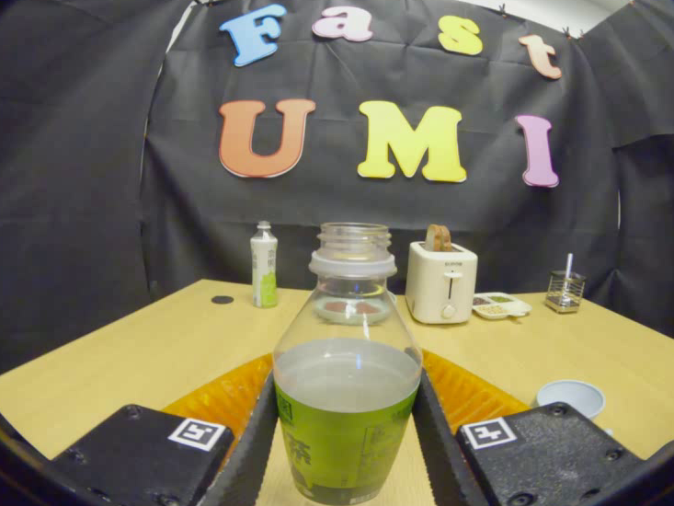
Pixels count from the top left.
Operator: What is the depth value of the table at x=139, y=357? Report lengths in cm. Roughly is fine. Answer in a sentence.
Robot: It's roughly 33 cm from the lens.
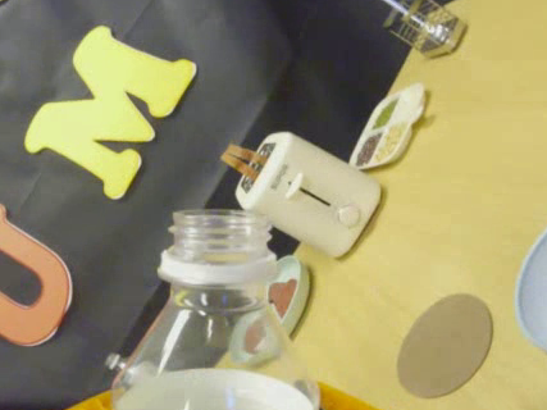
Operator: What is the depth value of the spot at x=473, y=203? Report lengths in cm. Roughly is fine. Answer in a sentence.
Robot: It's roughly 39 cm from the lens.
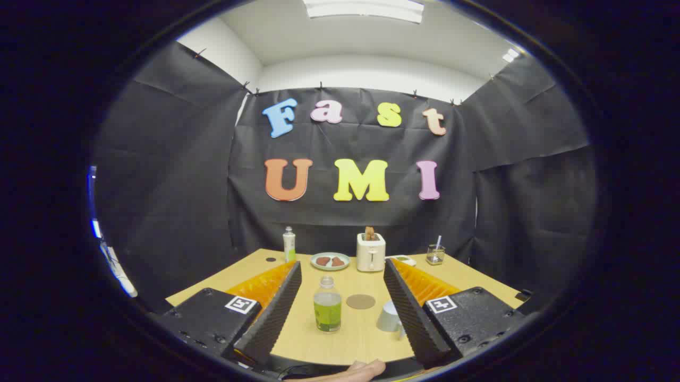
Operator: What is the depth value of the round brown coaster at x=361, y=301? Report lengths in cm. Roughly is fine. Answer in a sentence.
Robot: It's roughly 43 cm from the lens.
